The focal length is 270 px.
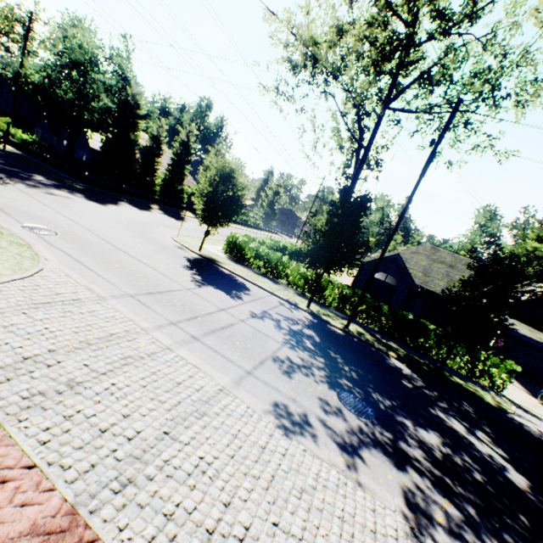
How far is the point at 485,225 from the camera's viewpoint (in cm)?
7181

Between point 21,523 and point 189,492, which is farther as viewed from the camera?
point 189,492

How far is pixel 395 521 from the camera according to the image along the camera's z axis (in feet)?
15.4

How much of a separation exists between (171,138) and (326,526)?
90.8 metres

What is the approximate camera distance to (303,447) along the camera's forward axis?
17.9 ft

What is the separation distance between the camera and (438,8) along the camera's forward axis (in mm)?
14102

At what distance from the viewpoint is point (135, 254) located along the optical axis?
41.1 feet

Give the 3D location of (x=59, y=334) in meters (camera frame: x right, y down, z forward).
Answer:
(-4.43, 1.32, 5.68)

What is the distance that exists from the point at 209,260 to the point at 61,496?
14.2 meters

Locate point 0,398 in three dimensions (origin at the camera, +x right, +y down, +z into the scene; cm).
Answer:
(-403, 189, 404)

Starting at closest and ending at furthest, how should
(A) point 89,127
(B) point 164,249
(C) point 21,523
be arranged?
1. (C) point 21,523
2. (B) point 164,249
3. (A) point 89,127

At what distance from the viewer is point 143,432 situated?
14.4ft

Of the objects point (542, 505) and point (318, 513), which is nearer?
point (318, 513)

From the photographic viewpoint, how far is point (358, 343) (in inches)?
526

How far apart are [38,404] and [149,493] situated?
222 cm

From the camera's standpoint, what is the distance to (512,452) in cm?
888

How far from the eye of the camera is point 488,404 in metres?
12.1

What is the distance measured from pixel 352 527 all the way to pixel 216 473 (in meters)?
2.30

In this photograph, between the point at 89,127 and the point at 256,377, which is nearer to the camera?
the point at 256,377

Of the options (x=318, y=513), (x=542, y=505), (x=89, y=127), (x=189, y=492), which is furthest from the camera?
(x=89, y=127)

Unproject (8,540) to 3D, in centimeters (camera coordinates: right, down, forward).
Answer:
(-261, 267, 269)

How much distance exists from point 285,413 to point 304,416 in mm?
510

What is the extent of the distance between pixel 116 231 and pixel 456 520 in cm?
1704
